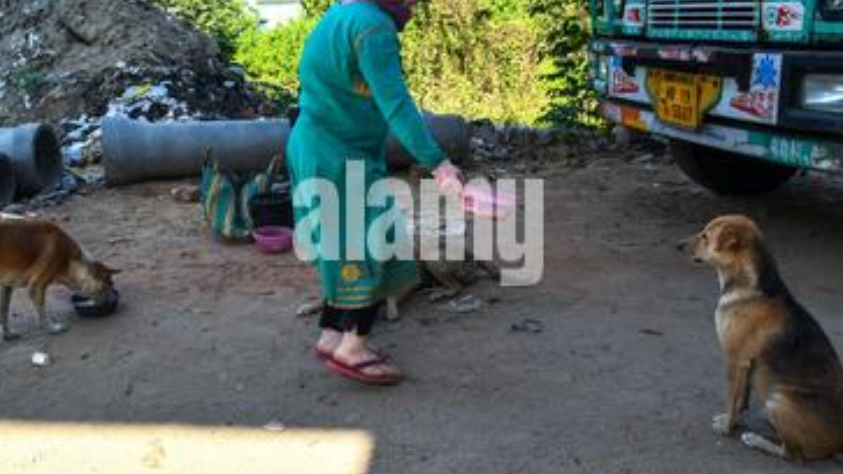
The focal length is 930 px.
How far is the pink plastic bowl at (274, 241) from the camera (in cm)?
562.9
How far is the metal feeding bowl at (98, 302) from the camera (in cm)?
463.3
